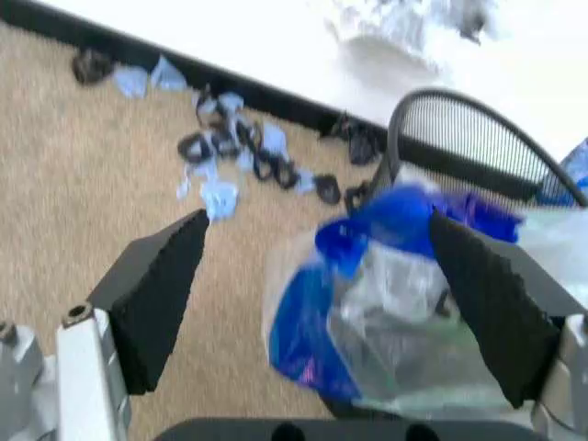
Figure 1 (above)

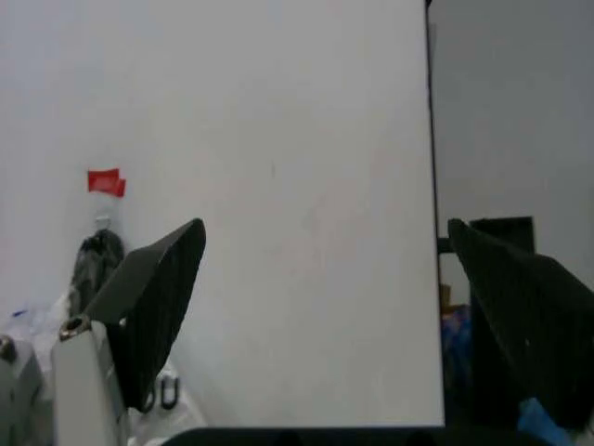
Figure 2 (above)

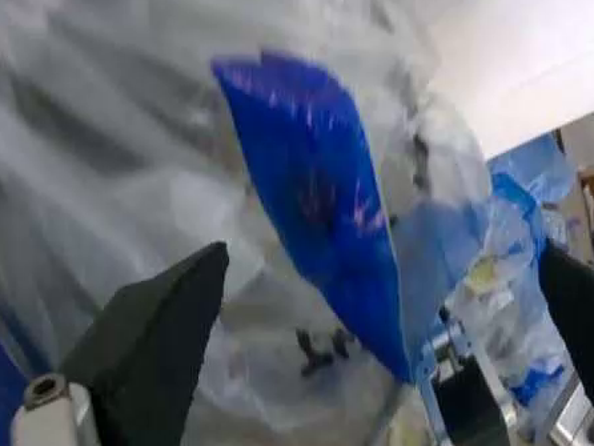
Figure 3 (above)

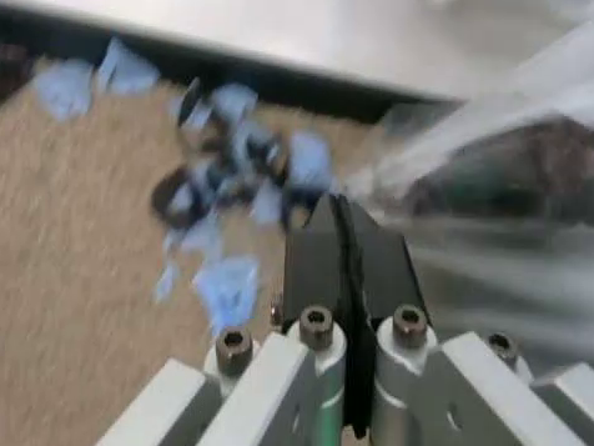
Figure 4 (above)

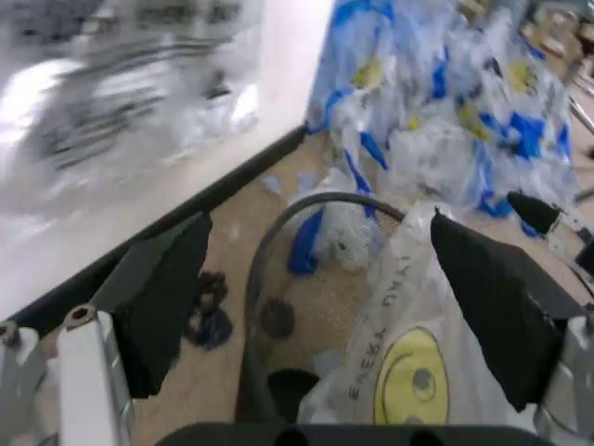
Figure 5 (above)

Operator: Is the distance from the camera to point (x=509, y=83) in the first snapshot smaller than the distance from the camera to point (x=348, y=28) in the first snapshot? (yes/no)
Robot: No.
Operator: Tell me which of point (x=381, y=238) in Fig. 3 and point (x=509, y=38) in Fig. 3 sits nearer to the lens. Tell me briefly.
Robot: Closer: point (x=381, y=238) in Fig. 3
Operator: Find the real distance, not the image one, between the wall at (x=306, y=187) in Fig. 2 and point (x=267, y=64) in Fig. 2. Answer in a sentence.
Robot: I'd say 6.0 inches.
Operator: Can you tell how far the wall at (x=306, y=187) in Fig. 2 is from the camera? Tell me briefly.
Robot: About 17.9 inches from the camera.
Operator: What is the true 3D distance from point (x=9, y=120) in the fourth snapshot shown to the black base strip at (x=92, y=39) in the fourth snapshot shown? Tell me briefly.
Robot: Best guess: 4.0 inches.
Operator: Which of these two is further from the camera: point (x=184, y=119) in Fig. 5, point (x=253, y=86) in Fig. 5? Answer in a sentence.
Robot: Point (x=253, y=86) in Fig. 5 is further.
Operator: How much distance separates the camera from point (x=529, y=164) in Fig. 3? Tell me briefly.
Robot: 35.6 inches or so.
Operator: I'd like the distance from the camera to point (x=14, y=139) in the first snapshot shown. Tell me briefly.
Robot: Depth: 16.8 inches.
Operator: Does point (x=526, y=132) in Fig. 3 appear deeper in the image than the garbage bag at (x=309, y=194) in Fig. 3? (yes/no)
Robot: Yes.
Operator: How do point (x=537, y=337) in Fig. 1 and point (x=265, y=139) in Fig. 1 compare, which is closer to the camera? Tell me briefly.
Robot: Looks like point (x=537, y=337) in Fig. 1.
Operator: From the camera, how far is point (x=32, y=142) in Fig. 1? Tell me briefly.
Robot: 17.1 inches from the camera.
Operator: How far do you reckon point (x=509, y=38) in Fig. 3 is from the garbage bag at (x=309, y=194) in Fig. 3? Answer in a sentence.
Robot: The distance is about 18.5 inches.
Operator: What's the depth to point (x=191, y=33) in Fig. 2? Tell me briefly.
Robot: Somewhere near 18.3 inches.
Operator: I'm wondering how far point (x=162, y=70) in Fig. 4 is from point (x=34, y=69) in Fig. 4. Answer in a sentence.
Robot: It's about 5.2 inches.
